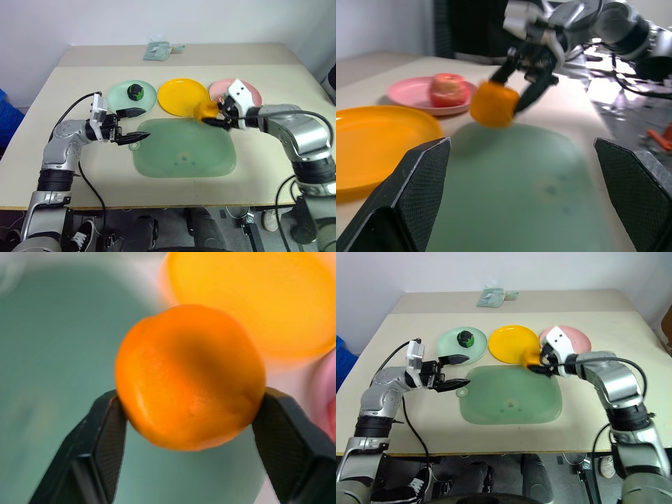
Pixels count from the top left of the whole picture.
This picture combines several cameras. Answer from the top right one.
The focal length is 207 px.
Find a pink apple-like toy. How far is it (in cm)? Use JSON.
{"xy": [447, 89], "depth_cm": 38.8}
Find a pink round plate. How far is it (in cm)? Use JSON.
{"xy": [406, 93], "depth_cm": 46.0}
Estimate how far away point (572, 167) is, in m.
0.292
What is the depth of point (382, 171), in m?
0.249
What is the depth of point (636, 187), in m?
0.070
